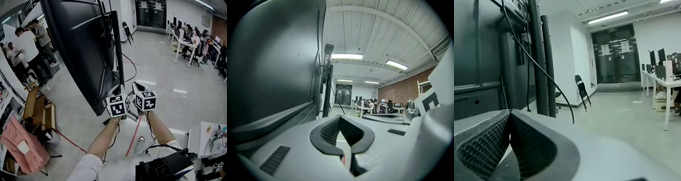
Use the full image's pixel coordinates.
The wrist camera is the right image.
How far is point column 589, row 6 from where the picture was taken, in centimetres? about 323.4 centimetres
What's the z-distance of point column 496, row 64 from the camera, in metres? about 0.350 metres
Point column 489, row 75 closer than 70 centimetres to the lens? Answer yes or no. yes
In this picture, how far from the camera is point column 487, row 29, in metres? about 0.289 metres
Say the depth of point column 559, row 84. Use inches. about 148.6 inches
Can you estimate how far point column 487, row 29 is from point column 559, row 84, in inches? about 137.3 inches
